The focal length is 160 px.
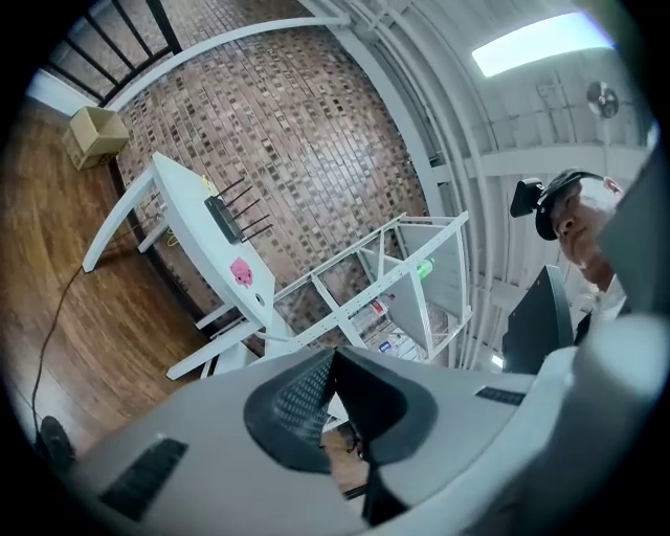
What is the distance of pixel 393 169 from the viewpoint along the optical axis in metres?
1.281

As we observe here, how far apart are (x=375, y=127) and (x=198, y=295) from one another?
2.078 meters

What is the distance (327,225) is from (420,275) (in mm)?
766

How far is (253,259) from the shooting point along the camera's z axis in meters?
0.937

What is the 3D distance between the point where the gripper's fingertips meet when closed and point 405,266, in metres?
0.707

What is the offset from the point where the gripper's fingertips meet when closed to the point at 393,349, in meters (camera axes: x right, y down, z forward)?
(0.400, 0.522, 0.868)

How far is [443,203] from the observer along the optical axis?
65.27 inches

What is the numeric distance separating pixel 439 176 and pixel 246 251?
1967 millimetres

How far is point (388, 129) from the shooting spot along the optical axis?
1.167m

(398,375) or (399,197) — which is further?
(399,197)

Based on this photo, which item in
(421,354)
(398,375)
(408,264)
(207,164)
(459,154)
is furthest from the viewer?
(421,354)

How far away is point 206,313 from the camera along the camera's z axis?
1070 millimetres

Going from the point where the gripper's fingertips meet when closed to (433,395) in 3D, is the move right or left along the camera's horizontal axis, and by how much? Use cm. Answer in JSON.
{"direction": "right", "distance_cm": 3.0}

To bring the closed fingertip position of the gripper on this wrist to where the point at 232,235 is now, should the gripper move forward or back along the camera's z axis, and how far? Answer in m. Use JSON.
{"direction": "forward", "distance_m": 0.568}

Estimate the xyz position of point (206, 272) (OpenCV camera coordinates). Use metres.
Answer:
(-0.510, 0.028, 0.535)

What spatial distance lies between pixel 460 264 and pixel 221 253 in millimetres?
1370

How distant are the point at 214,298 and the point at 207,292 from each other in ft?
0.231

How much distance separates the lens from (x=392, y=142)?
1211 millimetres

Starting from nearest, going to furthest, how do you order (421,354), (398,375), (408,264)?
1. (398,375)
2. (408,264)
3. (421,354)

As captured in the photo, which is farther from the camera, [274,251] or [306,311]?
[306,311]

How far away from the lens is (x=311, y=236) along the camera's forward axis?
1.201 meters

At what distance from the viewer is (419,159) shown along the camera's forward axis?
52.89 inches

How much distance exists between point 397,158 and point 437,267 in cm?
106.5

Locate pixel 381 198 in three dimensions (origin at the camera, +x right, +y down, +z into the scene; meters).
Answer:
(0.425, -0.603, 1.314)

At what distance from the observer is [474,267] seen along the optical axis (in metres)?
1.553

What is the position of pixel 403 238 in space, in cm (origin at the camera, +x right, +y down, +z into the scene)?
(65.4, -26.0, 140.0)
